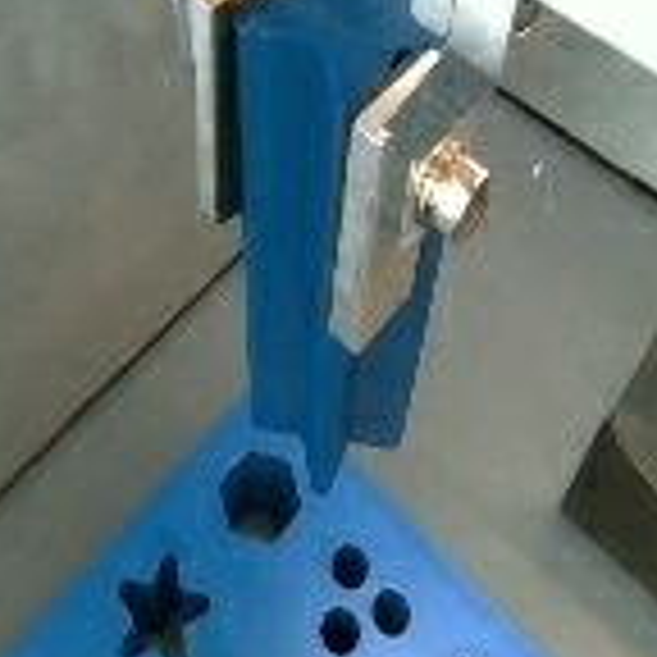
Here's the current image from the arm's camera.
Please tell me the depth of the spot at pixel (143, 399) as seen from the camera. Answer in cm. No need to be exact. Digits only. Answer: 46
How far does the camera sit from the spot at pixel (422, 613)? Answer in cm. No need to be exact. Digits only. Answer: 35
Compare the spot at pixel (545, 189) with the spot at pixel (298, 650): which one is closer to the camera? Answer: spot at pixel (298, 650)
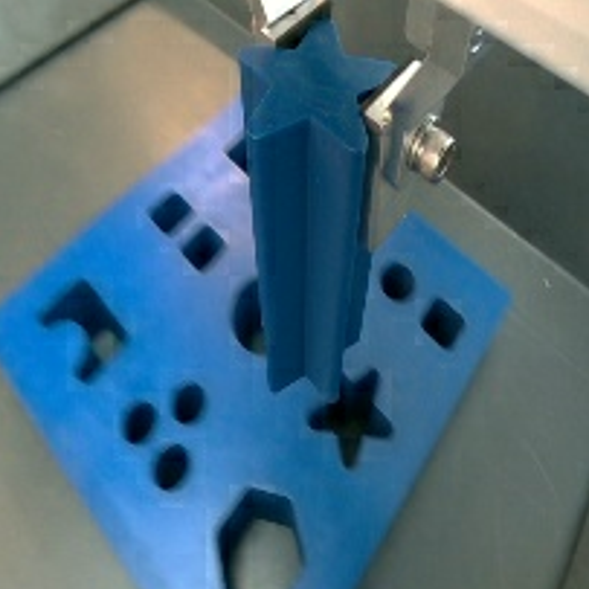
Please tell me the depth of the spot at pixel (404, 523) as seen from the camera. Answer in cm. No need to be exact. Digits only. Answer: 27
How far does the camera sit from the spot at pixel (573, 288)? Answer in cm. No need to be exact. Digits only. Answer: 34
Compare the spot at pixel (456, 340) with the spot at pixel (393, 503): which one is closer to the camera? Answer: spot at pixel (393, 503)
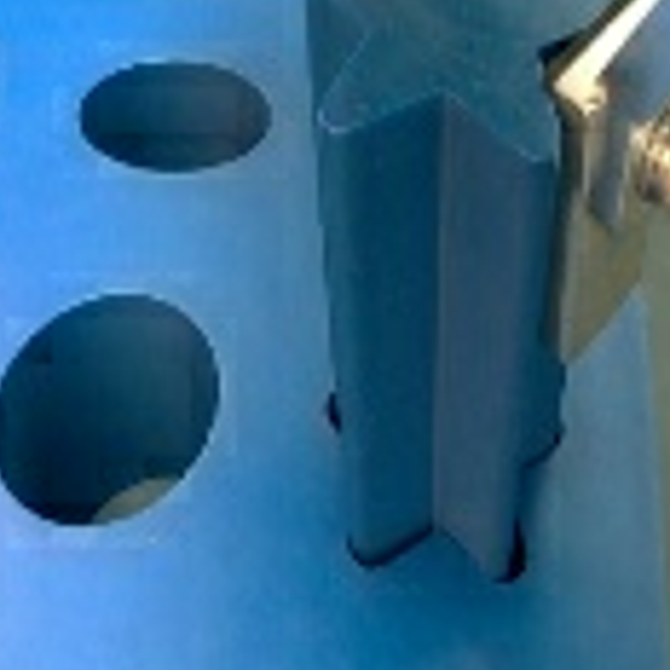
Please tell me the depth of the spot at pixel (326, 540) as seen from the camera. Answer in cm. No need to be exact. Digits only. Answer: 16
How far does the camera sit from the spot at pixel (233, 216)? Answer in cm. No need to be exact. Digits only. Answer: 20
Compare the spot at pixel (644, 441) with the spot at pixel (106, 205): which one is closer to the camera? Answer: spot at pixel (644, 441)
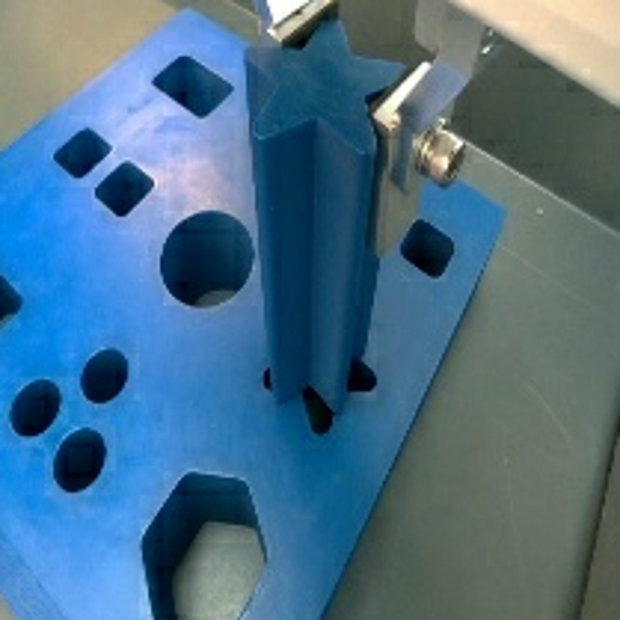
Please tell me the depth of the spot at pixel (60, 123) as seen from the camera. Answer in cm. No need to be exact. Digits only. Answer: 25
How far does the camera sit from the spot at pixel (197, 333)? Answer in cm. No need to be exact. Digits only. Answer: 20
Compare the spot at pixel (25, 226) with the spot at pixel (615, 304): which one is closer to the camera? Answer: spot at pixel (25, 226)
